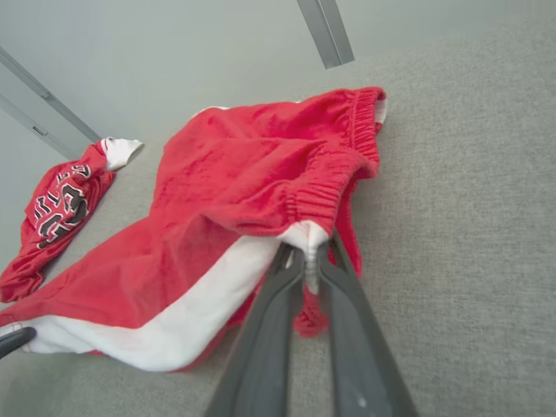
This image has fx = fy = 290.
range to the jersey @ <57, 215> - 42 centimeters
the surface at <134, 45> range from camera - 79 centimeters
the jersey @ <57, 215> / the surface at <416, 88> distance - 48 centimeters
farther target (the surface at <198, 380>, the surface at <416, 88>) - the surface at <416, 88>
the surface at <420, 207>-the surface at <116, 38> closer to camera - the surface at <420, 207>
